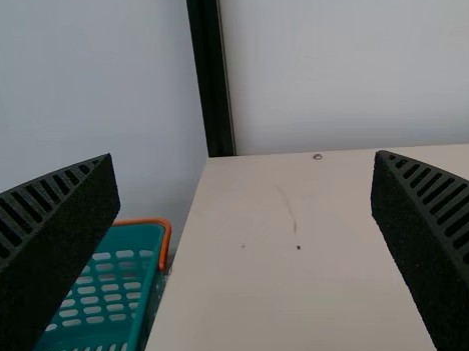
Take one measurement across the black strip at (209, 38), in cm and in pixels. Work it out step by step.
True span ≈ 3.8 cm
Edges: (192, 40), (220, 37)
Span in pixels = √((220 − 192)² + (40 − 37)²) = 28 px
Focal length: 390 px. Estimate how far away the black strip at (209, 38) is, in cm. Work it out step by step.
Depth = focal length × true span ÷ span in pixels = 390 × 3.8 ÷ 28 = 52.9 cm
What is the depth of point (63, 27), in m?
0.561
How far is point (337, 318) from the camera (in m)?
0.326
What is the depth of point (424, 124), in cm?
63.6
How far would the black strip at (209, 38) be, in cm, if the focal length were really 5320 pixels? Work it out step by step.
Depth = focal length × true span ÷ span in pixels = 5320 × 3.8 ÷ 28 = 722.0 cm
